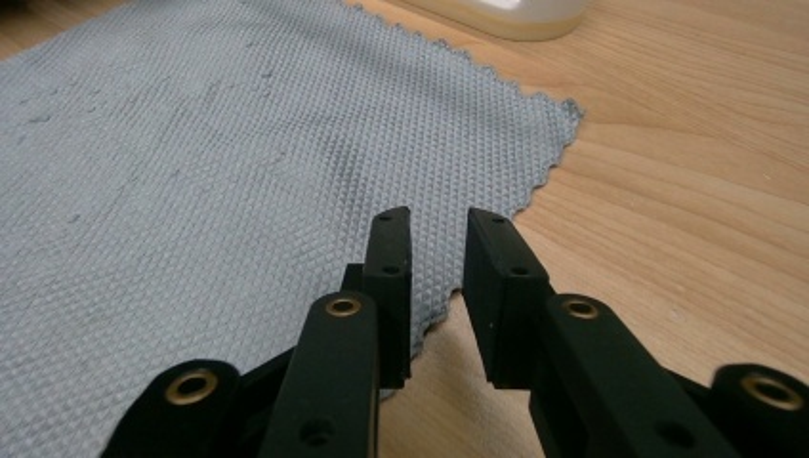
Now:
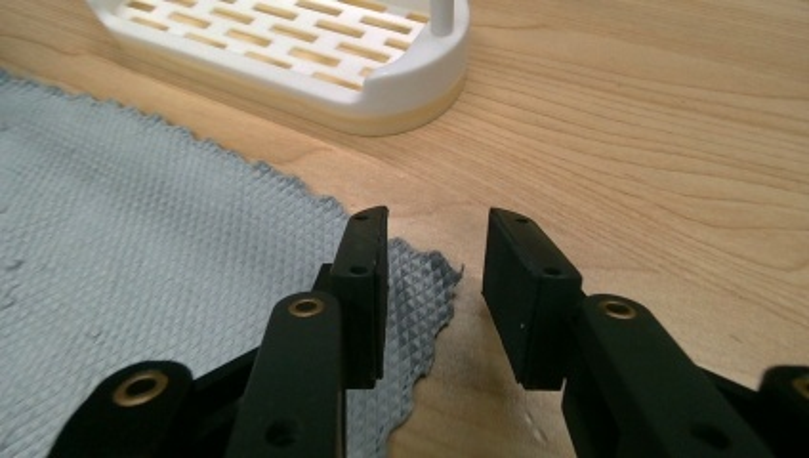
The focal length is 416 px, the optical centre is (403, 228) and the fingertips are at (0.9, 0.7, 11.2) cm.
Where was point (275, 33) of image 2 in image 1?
out of view
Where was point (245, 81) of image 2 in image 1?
out of view
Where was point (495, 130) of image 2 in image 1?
[603, 49]
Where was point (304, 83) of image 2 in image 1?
out of view
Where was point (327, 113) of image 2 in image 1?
[486, 17]
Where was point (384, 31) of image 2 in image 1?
out of view
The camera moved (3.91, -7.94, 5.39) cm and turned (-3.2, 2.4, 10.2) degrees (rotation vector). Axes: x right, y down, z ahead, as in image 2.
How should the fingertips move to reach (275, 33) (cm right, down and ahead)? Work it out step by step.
Match in image 1: out of view, so can't triangulate
Estimated depth ~ 16.2 cm
Right of the camera = (x - centre x) * depth / focal length = (275 - 403) * 16.2 / 416 = -5.0 cm
Down from the camera = (y - centre y) * depth / focal length = (33 - 228) * 16.2 / 416 = -7.6 cm
From the fingertips = (right, down, depth) - fingertips = (-5.0, -7.6, 16.2) - (0.9, 0.7, 11.2) = (-5.9, -8.3, 5.0) cm
Would the fingertips close on that exact spot? no
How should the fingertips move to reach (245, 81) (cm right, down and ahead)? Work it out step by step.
Match in image 1: out of view, so can't triangulate
Estimated depth ~ 15.0 cm
Right of the camera = (x - centre x) * depth / focal length = (245 - 403) * 15.0 / 416 = -5.7 cm
Down from the camera = (y - centre y) * depth / focal length = (81 - 228) * 15.0 / 416 = -5.3 cm
From the fingertips = (right, down, depth) - fingertips = (-5.7, -5.3, 15.0) - (0.9, 0.7, 11.2) = (-6.6, -6.0, 3.8) cm
Would the fingertips close on that exact spot? no
